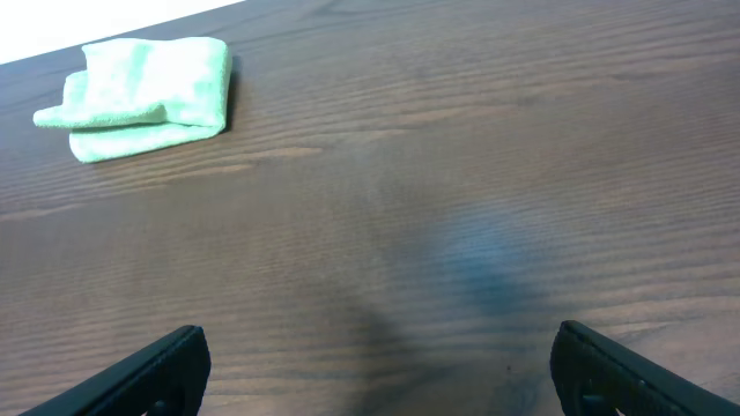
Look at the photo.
### In this wrist-cam shot, is the cloth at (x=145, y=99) right of the fingers? Return JSON.
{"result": false}

### In the direction the gripper is pointing, how far off is the cloth? Use millimetres. Return JSON.
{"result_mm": 281}

